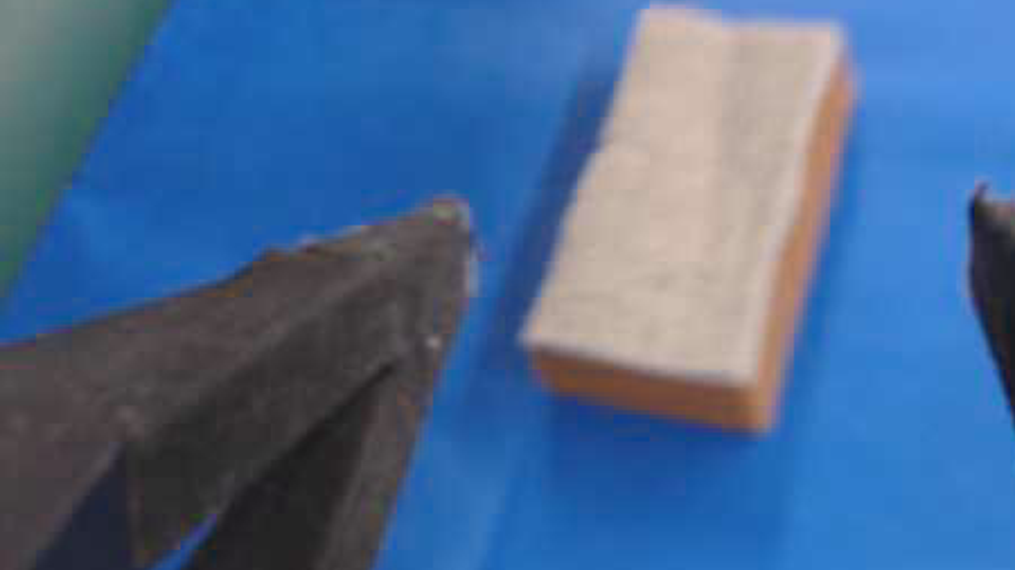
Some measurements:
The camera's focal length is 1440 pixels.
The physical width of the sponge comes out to 6.5 cm.
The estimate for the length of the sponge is 11.0 cm.
